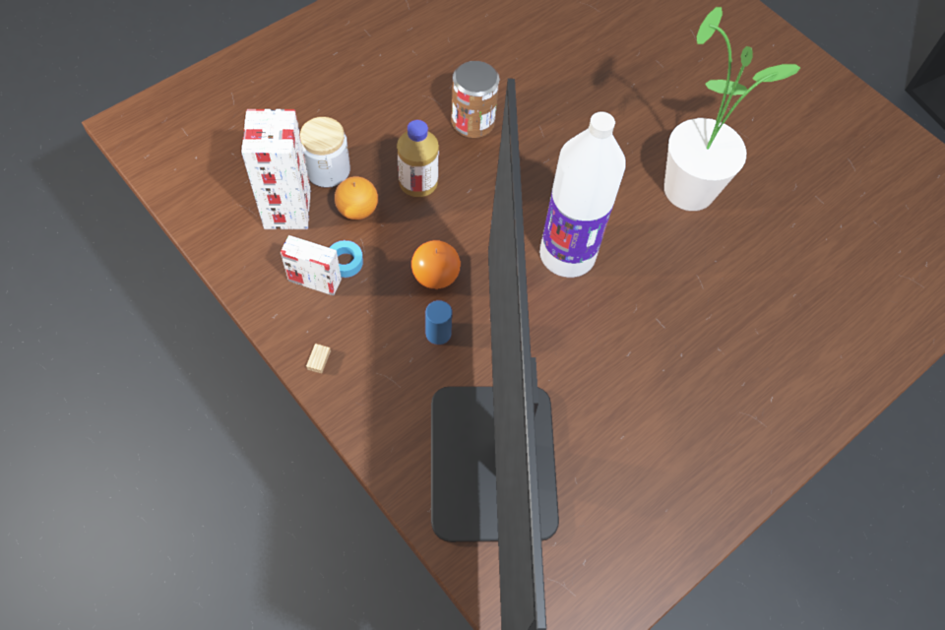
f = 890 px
**Question:** Give me the direct distance from the can near 474,98 to the bottle near 417,160. Write numbers in words.
**Answer:** fifteen centimetres

**Question:** How far from the camera would you say the cylinder near 438,322 is? Write numbers in words.
**Answer:** one hundred twenty-four centimetres

**Question:** Please tell me the depth of the can near 474,98 as seen from the camera. Write numbers in words.
**Answer:** one hundred forty centimetres

**Question:** distance from camera to the box near 311,265? Write numbers in words.
**Answer:** one hundred twenty-seven centimetres

**Question:** What distance separates the bottle near 417,160 from the camera? Write numbers in words.
**Answer:** one hundred thirty-four centimetres

**Question:** How far away from the viewer does point 493,353 sit? Write numbers in words.
**Answer:** one hundred fifteen centimetres

**Question:** Camera distance of point 498,382? Write numbers in words.
**Answer:** one hundred seven centimetres

**Question:** How far is point 567,223 away from the box near 311,265? Write numbers in words.
**Answer:** thirty-seven centimetres

